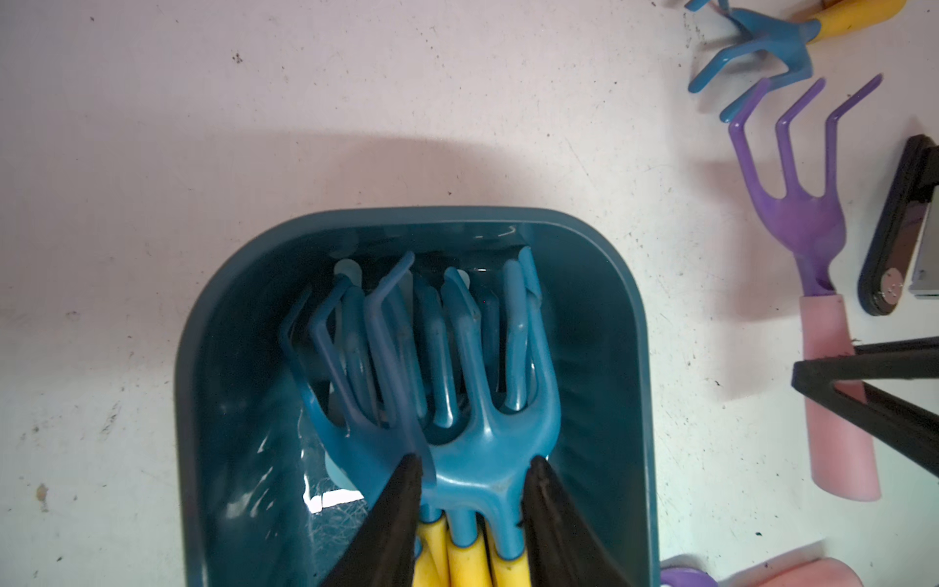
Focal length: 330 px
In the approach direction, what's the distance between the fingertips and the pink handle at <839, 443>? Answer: 0.064 m
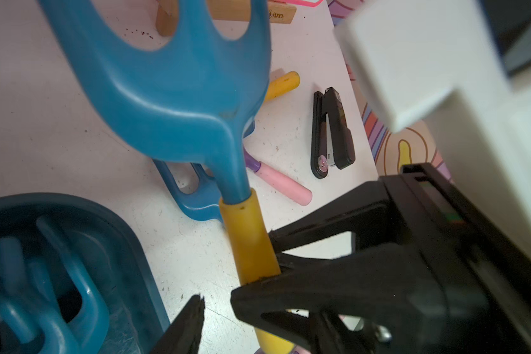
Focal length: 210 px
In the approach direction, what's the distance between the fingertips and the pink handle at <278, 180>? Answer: 0.203 m
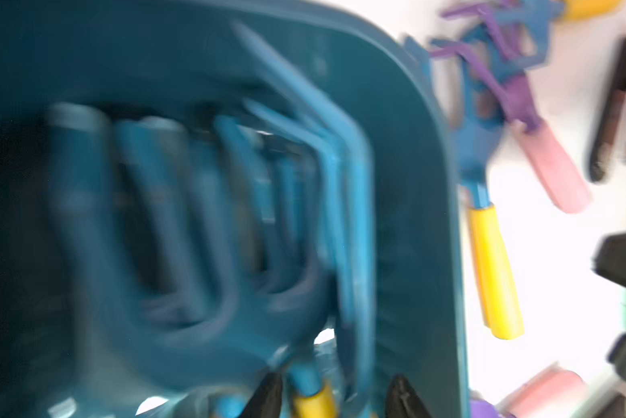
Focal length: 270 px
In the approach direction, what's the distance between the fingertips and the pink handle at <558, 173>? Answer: 0.169 m
